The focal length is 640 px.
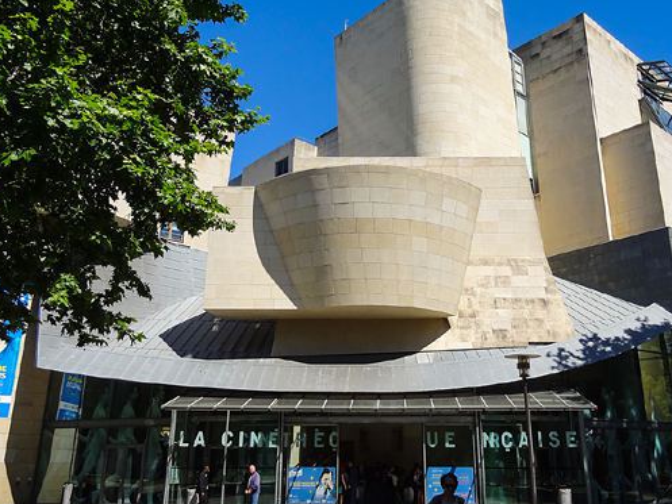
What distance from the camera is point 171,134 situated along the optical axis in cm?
1143

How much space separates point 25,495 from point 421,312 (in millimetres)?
19138

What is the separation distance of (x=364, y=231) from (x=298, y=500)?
33.8 feet

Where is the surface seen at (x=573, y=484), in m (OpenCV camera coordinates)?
(8.55, 8.35, 22.61)

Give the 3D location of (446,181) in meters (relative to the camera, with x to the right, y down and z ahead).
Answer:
(4.58, -2.90, 25.99)

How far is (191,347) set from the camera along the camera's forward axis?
2798cm

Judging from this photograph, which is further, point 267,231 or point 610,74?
point 610,74

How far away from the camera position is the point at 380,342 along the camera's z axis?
27.4 meters

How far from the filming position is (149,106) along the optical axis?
11.4 metres

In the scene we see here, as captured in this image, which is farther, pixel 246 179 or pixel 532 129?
pixel 246 179

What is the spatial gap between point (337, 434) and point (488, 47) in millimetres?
26385

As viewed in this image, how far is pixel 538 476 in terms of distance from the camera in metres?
23.0

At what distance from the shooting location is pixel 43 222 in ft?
40.1

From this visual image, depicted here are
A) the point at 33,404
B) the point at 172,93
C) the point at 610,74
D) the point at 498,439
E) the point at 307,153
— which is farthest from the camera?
the point at 307,153

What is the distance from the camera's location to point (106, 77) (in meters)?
12.3

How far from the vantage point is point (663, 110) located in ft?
153

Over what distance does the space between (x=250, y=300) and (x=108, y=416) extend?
816 cm

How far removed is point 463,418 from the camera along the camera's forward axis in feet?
77.0

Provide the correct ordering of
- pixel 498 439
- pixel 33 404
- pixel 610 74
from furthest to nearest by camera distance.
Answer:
pixel 610 74
pixel 33 404
pixel 498 439

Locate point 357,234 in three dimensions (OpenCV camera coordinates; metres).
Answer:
(0.87, -0.70, 25.20)

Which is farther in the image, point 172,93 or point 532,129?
point 532,129

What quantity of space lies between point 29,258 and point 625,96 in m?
41.9

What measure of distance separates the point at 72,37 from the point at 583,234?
3341cm
